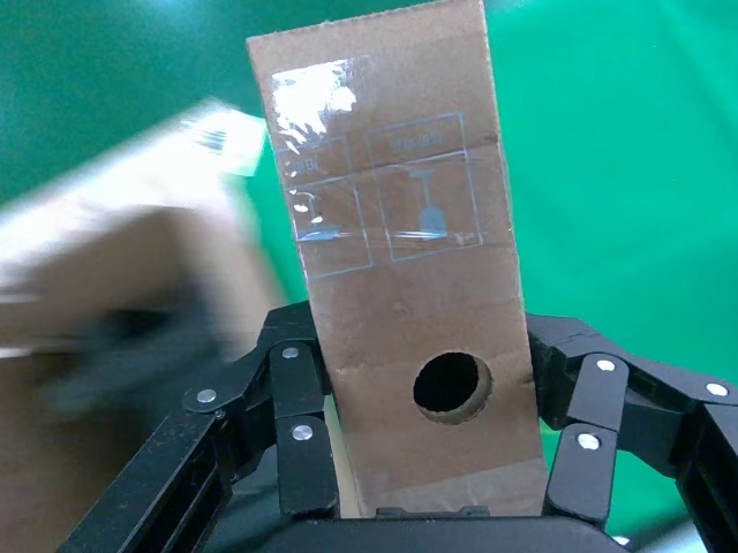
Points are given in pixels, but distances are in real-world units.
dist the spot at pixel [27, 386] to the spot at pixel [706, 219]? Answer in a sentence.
The distance from the spot at pixel [27, 386] to the spot at pixel [706, 219] is 70.2 centimetres.
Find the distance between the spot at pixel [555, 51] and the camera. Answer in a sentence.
In camera coordinates, the spot at pixel [555, 51] has a depth of 55.5 centimetres.
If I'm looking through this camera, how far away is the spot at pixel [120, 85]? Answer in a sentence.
The z-distance from the camera to the spot at pixel [120, 85] is 58.7 centimetres.
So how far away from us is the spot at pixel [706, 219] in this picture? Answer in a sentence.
The scene depth at the spot at pixel [706, 219] is 53.4 centimetres.
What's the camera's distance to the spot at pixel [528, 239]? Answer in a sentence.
The spot at pixel [528, 239] has a depth from the camera of 55.0 centimetres.
